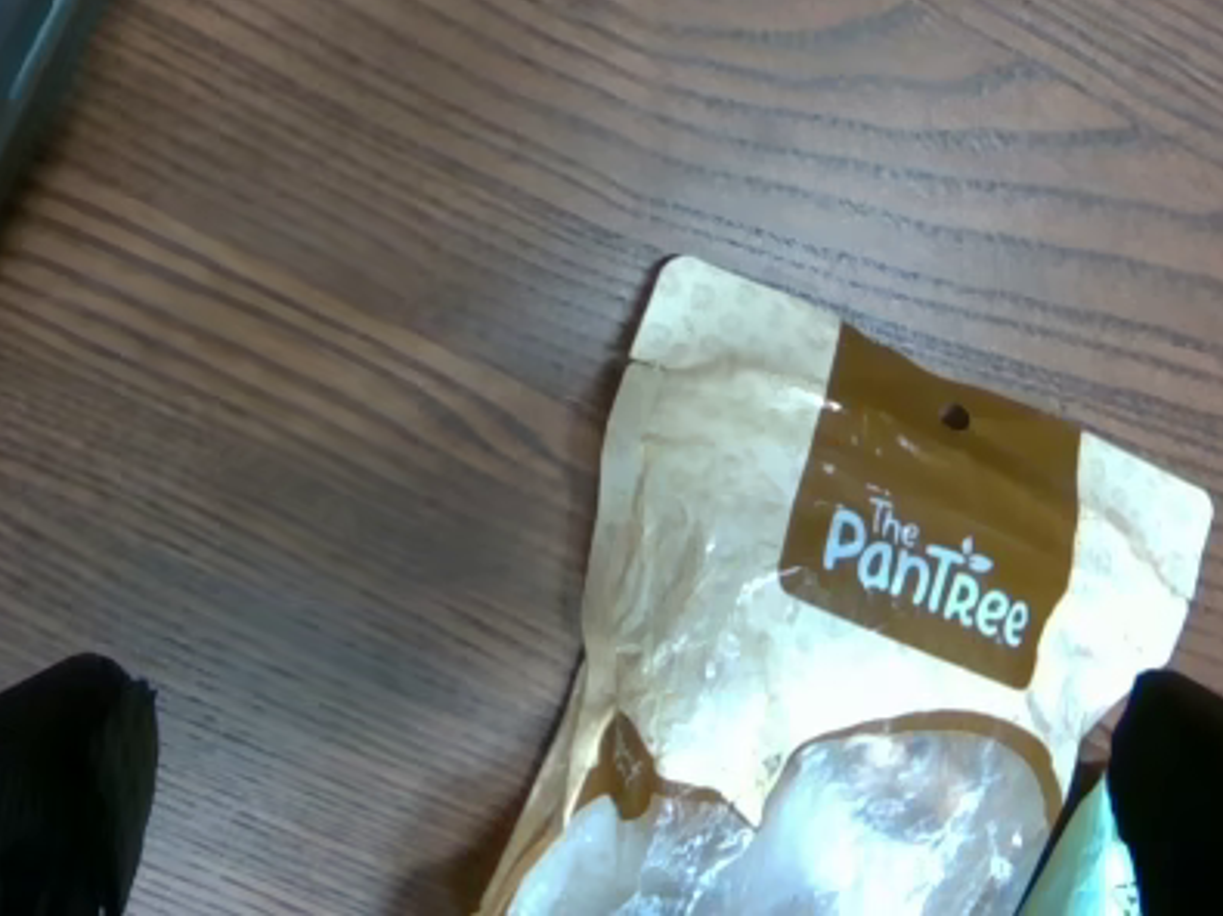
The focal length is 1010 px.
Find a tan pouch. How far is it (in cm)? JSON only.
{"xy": [896, 564], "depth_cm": 21.6}
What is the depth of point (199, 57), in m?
0.222
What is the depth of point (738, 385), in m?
0.221
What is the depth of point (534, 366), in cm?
23.5
